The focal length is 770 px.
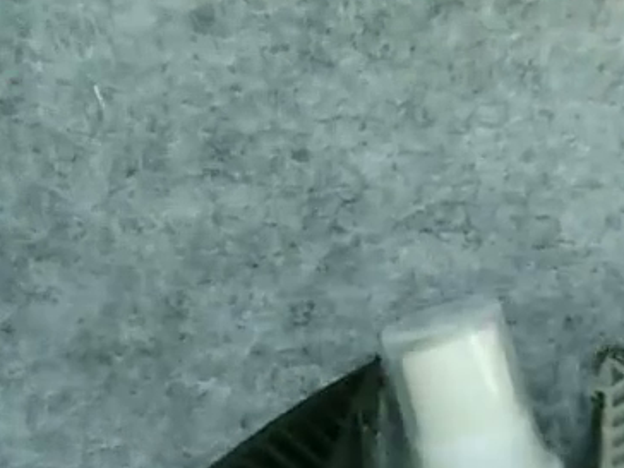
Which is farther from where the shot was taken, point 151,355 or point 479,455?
point 151,355

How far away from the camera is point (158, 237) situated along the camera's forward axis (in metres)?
0.117

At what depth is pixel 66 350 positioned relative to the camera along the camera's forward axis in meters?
0.125

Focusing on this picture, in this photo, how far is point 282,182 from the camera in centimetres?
11.1

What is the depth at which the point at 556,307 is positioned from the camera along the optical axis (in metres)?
0.109

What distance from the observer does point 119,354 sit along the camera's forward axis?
123 mm

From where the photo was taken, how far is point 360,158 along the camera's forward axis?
108mm

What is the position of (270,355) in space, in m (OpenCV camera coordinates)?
(-0.006, 0.019, 0.119)

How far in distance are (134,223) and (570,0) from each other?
0.068 m

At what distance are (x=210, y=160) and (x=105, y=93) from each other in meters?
0.017

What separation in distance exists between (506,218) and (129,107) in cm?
5.5

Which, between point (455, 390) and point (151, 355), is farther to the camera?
point (151, 355)

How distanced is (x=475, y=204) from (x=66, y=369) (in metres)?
0.069

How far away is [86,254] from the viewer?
12.0 centimetres

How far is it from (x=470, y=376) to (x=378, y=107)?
3.8 cm

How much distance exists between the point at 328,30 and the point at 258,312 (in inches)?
1.66

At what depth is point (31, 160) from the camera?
0.117 metres

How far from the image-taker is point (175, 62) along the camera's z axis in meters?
0.109

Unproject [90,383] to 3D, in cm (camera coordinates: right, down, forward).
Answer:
(-3.5, 2.4, 12.6)

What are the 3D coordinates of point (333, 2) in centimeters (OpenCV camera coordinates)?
(0.3, -3.0, 10.3)
